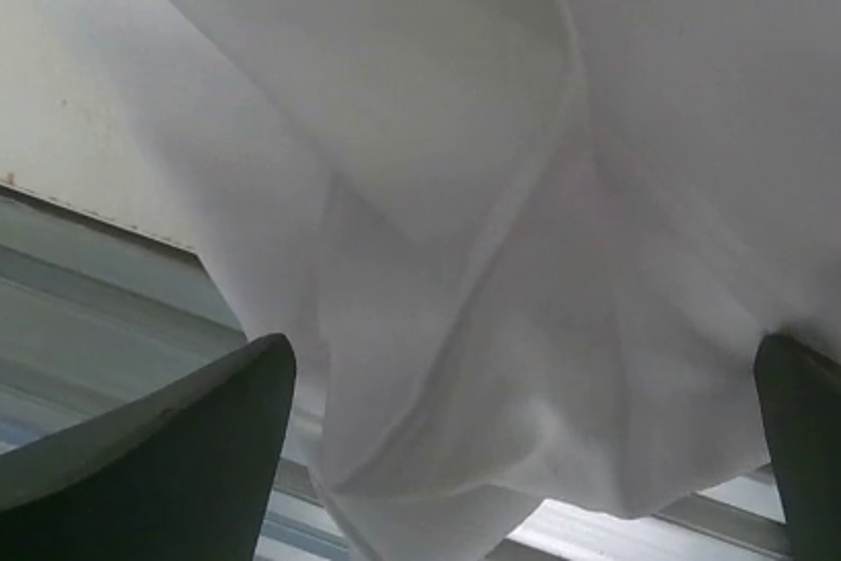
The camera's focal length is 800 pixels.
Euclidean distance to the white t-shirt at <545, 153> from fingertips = 3.8 centimetres
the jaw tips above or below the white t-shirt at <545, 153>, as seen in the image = below
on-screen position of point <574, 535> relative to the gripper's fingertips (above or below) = below
